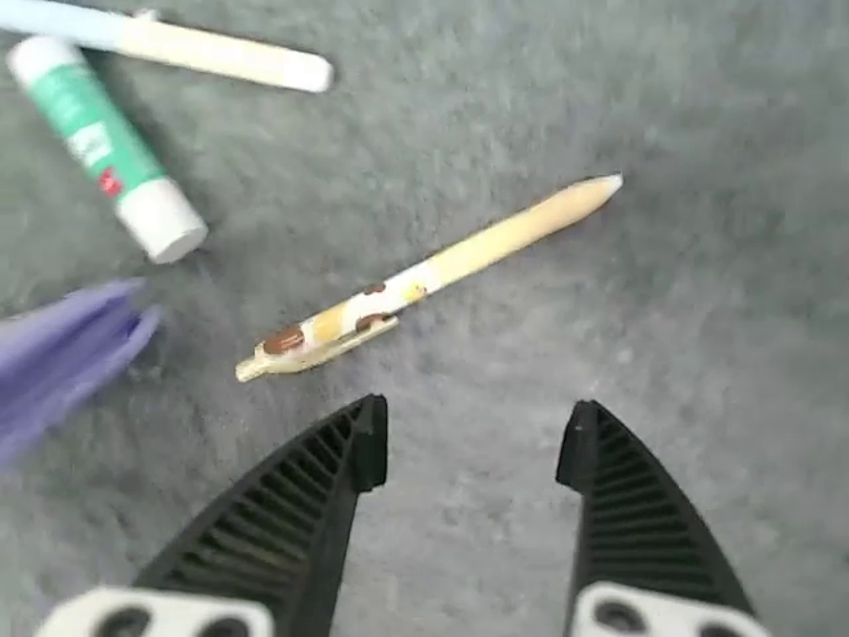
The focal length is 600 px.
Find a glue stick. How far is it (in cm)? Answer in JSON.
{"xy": [106, 146], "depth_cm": 20.3}
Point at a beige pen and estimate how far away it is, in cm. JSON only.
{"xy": [425, 274], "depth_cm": 20.0}
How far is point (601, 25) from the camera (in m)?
0.20
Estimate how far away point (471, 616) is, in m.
0.21
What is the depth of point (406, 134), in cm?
20.2
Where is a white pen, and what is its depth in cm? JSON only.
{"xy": [174, 40], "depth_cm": 20.6}
